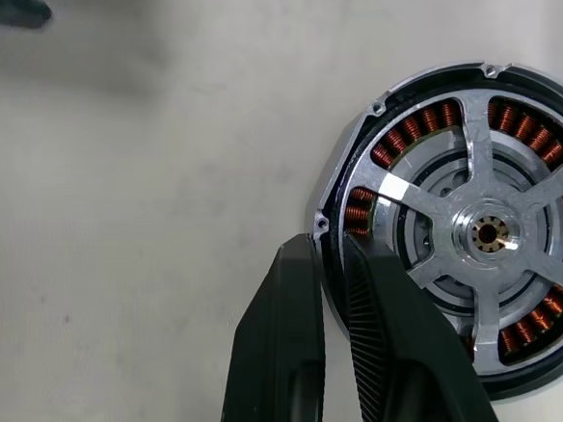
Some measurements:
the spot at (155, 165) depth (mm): 115
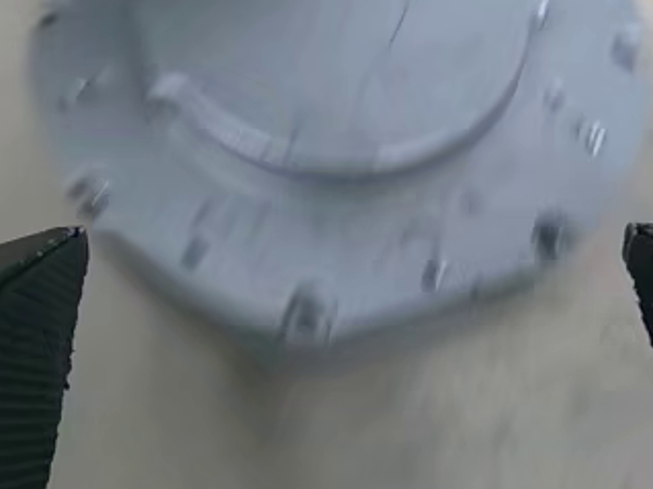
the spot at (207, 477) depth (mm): 131
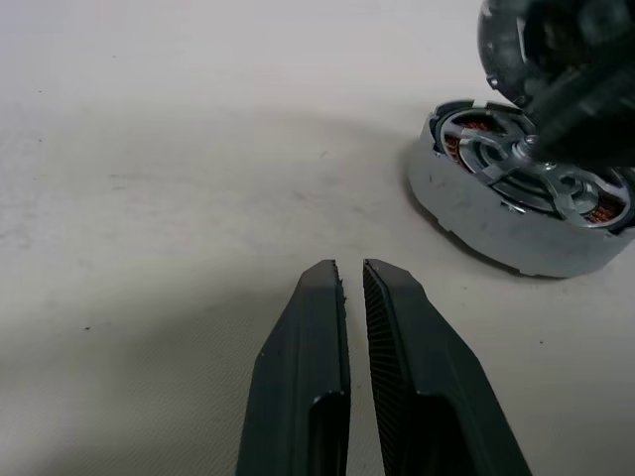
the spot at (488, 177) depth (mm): 136
